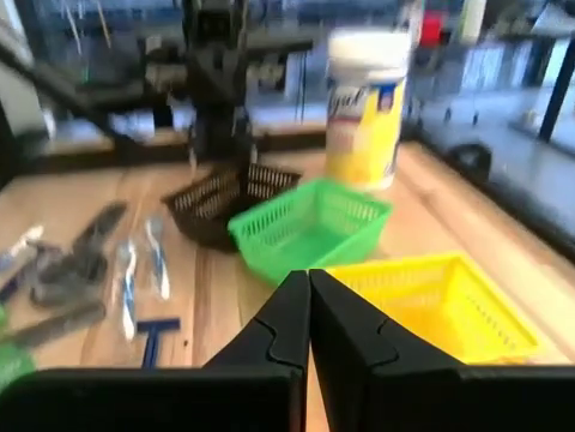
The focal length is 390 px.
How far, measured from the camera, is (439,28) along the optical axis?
242.8 centimetres

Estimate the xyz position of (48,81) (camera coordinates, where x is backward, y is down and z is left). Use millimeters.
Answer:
(-642, -229, 407)

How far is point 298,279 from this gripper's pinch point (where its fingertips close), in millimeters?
14

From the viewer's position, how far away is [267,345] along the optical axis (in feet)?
0.21

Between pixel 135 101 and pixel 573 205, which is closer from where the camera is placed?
pixel 135 101

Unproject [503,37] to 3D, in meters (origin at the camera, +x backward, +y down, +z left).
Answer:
(-2.459, -1.119, -1.357)

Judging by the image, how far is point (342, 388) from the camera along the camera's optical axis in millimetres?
72

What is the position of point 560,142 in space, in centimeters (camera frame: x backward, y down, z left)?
(-316.2, -59.4, -219.3)

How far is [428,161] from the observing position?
0.71 meters

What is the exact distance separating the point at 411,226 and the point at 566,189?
2.60 m

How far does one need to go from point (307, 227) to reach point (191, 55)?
25.5 cm

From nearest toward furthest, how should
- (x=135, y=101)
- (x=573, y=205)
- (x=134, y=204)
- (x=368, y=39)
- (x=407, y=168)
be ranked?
(x=368, y=39), (x=134, y=204), (x=407, y=168), (x=135, y=101), (x=573, y=205)

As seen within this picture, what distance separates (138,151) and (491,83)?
392.6 cm

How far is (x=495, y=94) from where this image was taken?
3.81 metres

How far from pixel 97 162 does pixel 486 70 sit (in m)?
3.92

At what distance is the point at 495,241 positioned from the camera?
49.1 centimetres

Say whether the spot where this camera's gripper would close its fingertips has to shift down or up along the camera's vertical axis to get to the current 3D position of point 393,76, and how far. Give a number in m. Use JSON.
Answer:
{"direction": "up", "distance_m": 0.206}

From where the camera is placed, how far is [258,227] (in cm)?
45.7

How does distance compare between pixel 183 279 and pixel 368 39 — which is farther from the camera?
pixel 368 39

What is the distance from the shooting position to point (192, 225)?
475 millimetres

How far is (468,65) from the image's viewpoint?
3.63m

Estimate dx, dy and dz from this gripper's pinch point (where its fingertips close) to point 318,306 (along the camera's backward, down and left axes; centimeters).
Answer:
(2.5, 0.1, 0.1)

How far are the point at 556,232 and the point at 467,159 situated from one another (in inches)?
9.08

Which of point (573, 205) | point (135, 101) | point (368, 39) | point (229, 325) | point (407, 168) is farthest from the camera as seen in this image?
point (573, 205)

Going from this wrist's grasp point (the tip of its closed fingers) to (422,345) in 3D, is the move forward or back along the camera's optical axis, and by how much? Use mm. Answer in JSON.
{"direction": "back", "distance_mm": 45}

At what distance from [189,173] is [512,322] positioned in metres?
0.55

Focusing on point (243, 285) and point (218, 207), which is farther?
point (218, 207)
